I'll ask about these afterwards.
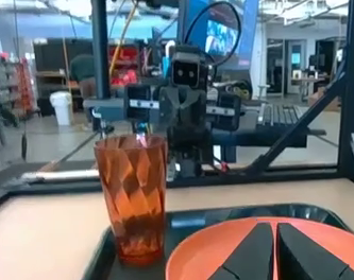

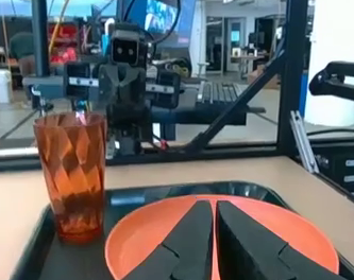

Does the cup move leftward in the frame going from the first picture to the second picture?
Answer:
yes
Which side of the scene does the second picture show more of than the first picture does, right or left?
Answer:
right
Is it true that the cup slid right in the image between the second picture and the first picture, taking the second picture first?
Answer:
yes
